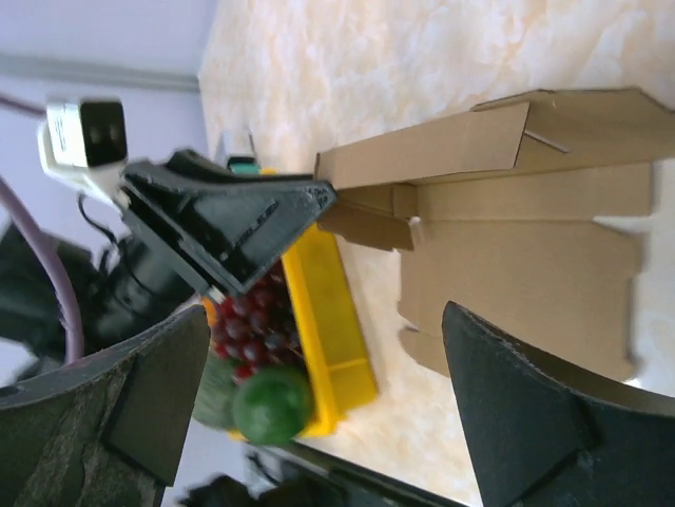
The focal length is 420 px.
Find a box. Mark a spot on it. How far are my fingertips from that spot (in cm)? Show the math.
Where the fingertips would meet: pixel (327, 313), depth ≈ 14.9 cm
Box: pixel (488, 194), depth ≈ 24.4 cm
Ahead = object depth − fingertip depth = 24.4 − 14.9 = 9.5 cm
Right of the fingertips ≈ 9.3 cm
Down from the fingertips ≈ -5.7 cm
Straight-line distance = √(ahead² + right² + down²) = √(9.5² + 9.3² + (-5.7)²) = 14.5 cm
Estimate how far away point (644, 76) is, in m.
0.169
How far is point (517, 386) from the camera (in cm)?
9.2
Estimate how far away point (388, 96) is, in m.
0.317
